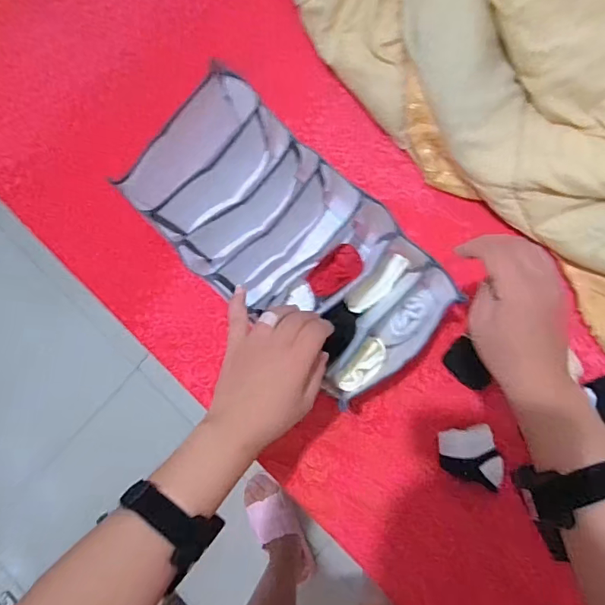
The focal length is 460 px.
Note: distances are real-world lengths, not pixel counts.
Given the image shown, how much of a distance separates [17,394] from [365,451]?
1446 mm

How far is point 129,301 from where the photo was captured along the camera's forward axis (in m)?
0.598

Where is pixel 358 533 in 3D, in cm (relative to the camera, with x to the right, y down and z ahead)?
(6.8, 28.0, 55.7)

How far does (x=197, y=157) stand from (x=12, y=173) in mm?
275

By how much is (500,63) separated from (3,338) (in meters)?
1.587

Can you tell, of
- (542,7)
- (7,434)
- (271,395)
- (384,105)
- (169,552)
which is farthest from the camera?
(7,434)

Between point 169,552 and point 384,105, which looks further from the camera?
point 384,105

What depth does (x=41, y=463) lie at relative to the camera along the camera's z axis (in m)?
1.519

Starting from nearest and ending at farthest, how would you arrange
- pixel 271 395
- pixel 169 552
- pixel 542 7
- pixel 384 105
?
1. pixel 169 552
2. pixel 271 395
3. pixel 542 7
4. pixel 384 105

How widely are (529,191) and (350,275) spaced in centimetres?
21.9

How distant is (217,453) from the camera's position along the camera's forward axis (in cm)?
36.0

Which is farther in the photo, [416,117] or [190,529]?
[416,117]

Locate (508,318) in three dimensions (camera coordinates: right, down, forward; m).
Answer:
(0.150, 0.011, 0.334)

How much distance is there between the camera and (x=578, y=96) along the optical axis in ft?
1.608

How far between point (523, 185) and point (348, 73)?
247mm

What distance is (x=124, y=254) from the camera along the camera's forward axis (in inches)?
23.52

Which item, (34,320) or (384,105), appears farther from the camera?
(34,320)

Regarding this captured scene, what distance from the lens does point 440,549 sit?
0.554 meters

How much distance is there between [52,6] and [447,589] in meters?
0.901

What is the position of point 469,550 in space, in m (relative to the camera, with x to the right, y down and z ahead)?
(0.199, 0.296, 0.547)

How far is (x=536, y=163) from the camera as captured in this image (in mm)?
503

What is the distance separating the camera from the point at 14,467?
4.822 ft

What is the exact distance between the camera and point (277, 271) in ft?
1.883
